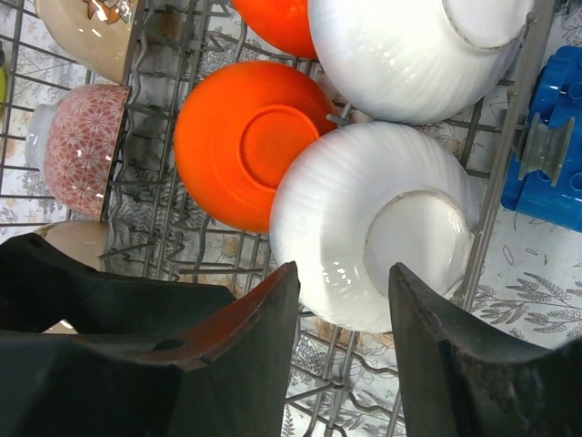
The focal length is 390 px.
**quick check: the orange bowl near <256, 109> left or right of the tool tip
[1] left
[2] right**
[1] left

**quick check: the white bowl near <376, 207> left or right of the tool tip
[1] left
[2] right**
[2] right

**quick check: the beige bowl near <87, 25> left or right of the tool tip
[1] left
[2] right**
[1] left

